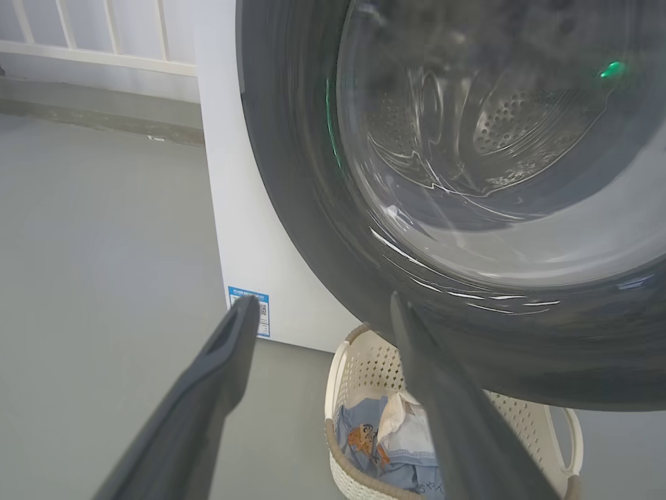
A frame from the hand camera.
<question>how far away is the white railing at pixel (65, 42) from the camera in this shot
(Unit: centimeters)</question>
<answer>Close to 108.5 centimetres.</answer>
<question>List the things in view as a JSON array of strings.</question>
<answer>["washing machine", "washing machine door", "laundry basket", "clothes", "blue and white sticker", "white railing", "grey floor", "gripper fingers"]</answer>
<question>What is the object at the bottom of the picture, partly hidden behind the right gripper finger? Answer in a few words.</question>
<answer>A cream laundry basket</answer>
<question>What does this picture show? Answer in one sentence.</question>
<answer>A two-fingered gripper is in front of a white front-loading washing machine with a round dark-rimmed door, with a basket of clothes on the grey floor below.</answer>
